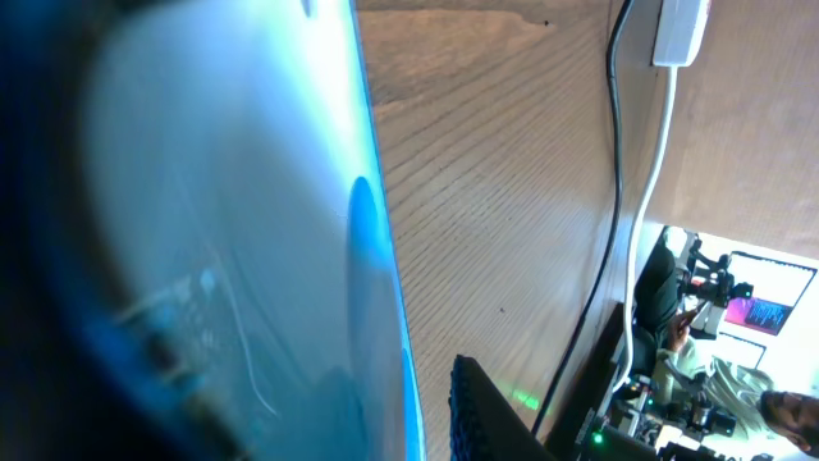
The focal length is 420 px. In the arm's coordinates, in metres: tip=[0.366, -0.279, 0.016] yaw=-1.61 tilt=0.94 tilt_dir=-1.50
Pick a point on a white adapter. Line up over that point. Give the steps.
White adapter: at (681, 42)
Where the gripper would land: (334, 339)
Error right in the image ≈ 0.328 m
Error up in the image ≈ 0.090 m
Image right, in the arm's axes = (cos(yaw), sin(yaw)) = (cos(-1.61), sin(-1.61)) = (-0.039, -0.999)
Image up, in the arm's axes = (-sin(yaw), cos(yaw)) = (0.999, -0.039)
Move = error right × image right + error up × image up = 0.328 × (-0.039, -0.999) + 0.090 × (0.999, -0.039) = (0.077, -0.331) m
New position = tip + move = (0.366, -0.279) + (0.077, -0.331) = (0.443, -0.610) m
Length of the move = √(0.077² + (-0.331)²) = 0.340 m
Lined up before moving (within 0.02 m)? 0.340 ≥ 0.02, so no
